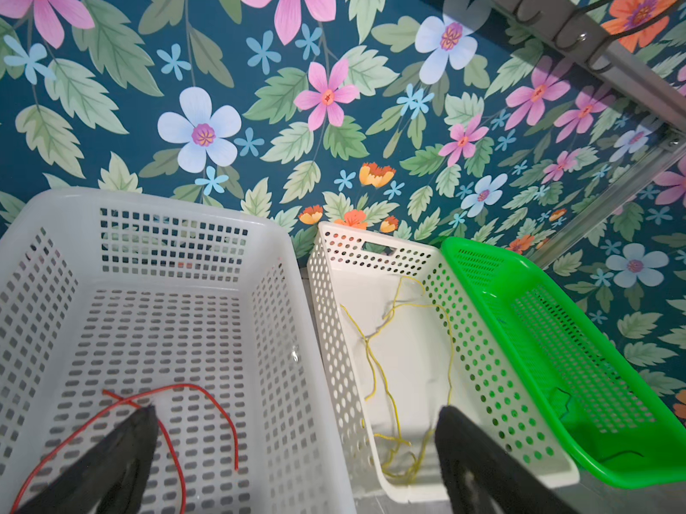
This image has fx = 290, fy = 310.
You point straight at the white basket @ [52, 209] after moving 242 mm to the left and 2 mm up.
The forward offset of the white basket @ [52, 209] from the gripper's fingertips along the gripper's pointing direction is 208 mm.
